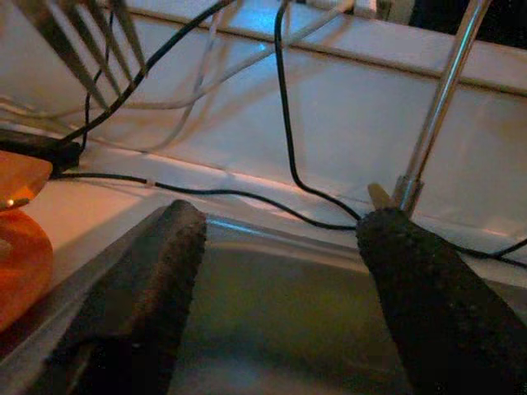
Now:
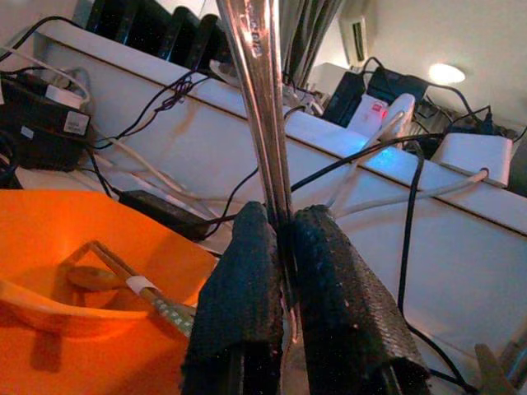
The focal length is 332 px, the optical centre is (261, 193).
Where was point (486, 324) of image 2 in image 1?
[382, 170]
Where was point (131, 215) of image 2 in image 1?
out of view
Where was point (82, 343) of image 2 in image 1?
out of view
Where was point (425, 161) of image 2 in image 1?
[292, 5]
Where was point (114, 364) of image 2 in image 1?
out of view
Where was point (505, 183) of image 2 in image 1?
[375, 11]
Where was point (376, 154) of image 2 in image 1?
[239, 9]
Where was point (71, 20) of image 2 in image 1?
out of view
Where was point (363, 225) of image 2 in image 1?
[246, 100]
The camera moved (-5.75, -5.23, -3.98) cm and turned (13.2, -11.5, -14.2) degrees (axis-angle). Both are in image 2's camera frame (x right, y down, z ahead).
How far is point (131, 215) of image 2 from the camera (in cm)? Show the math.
In image 1: out of view, so can't triangulate
Estimated depth ≈ 35.0 cm
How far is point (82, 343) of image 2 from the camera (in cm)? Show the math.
In image 1: out of view, so can't triangulate
Estimated depth ≈ 23.0 cm
